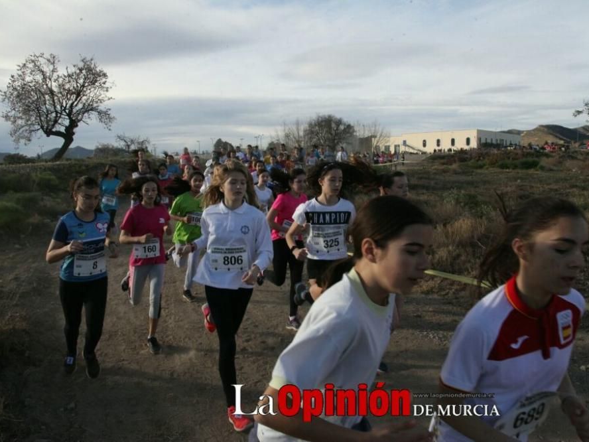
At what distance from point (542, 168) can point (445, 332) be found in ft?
101

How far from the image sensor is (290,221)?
6.05 m

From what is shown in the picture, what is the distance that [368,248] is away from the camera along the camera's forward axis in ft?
6.32

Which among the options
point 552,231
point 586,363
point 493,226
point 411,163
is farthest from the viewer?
point 411,163

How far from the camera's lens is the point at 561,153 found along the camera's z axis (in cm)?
4475

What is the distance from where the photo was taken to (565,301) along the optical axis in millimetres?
2139

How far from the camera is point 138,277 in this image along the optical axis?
524cm

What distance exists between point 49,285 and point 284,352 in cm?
759

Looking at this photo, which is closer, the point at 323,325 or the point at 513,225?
the point at 323,325

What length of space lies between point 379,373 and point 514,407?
9.05 ft

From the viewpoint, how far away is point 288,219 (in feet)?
19.8

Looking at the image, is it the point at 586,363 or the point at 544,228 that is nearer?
the point at 544,228

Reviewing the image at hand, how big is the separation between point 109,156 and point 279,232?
89.3 feet

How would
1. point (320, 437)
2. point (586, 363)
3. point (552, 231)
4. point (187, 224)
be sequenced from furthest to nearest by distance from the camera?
point (187, 224), point (586, 363), point (552, 231), point (320, 437)

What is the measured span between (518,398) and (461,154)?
4960cm

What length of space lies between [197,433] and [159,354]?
1.63 metres

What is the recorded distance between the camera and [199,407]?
4.14m

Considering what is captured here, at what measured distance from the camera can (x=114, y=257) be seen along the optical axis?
191 inches

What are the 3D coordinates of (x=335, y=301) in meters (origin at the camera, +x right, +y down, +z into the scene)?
(0.16, 0.31, 1.72)

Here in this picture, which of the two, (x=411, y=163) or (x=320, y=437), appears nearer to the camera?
(x=320, y=437)

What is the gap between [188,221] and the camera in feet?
21.2

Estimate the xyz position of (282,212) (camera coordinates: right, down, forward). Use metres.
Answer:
(-0.17, -0.11, 6.09)

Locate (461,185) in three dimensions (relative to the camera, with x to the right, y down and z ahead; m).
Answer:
(7.51, -1.60, 20.30)
